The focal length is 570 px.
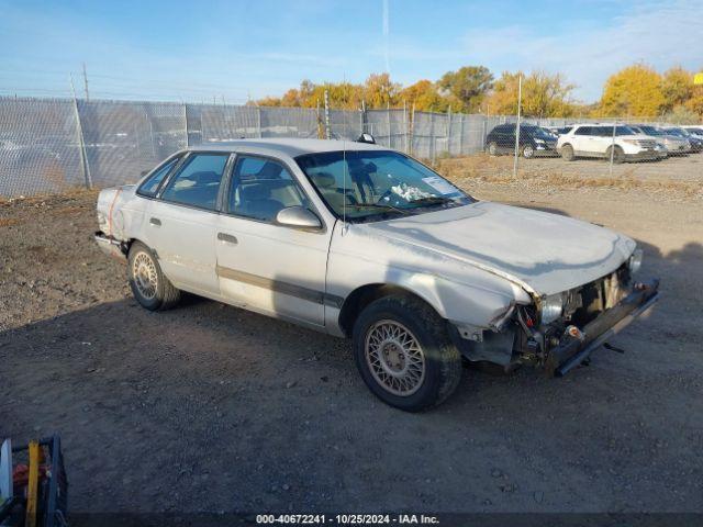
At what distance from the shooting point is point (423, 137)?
22203mm

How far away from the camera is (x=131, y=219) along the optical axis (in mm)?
5410

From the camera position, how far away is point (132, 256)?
5.55 m

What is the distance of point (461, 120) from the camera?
2527 centimetres

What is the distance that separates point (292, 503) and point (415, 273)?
1.43 meters

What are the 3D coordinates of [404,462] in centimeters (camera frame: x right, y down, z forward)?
(29, 109, 313)

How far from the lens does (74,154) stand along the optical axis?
14156 millimetres

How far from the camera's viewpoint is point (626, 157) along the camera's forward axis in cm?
2092

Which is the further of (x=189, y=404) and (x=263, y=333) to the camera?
(x=263, y=333)

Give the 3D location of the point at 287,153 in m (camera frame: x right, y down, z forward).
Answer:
(-0.49, -0.85, 4.39)

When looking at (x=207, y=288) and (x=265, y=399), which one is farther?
(x=207, y=288)

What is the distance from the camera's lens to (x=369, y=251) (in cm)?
363

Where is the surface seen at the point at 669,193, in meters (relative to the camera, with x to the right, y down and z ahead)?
(7.02, -1.54, 12.59)

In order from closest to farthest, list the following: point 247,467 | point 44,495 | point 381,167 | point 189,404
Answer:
point 44,495, point 247,467, point 189,404, point 381,167

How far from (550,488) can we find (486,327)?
87 cm

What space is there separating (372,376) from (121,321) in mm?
2817

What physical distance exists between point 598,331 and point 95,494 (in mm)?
2954

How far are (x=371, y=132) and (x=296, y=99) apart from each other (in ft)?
94.4

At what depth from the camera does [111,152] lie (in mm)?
15031

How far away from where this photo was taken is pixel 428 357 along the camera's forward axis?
132 inches

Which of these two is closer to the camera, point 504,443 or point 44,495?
point 44,495

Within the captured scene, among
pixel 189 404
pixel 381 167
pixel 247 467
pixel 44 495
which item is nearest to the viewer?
pixel 44 495

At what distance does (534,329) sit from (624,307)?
1014 millimetres
